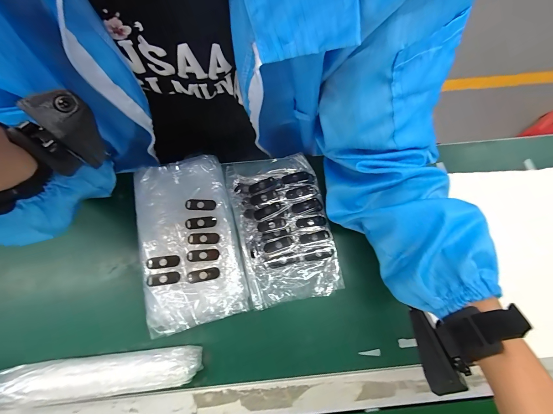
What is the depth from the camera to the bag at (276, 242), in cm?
36.3
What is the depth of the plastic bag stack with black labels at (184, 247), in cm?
34.7
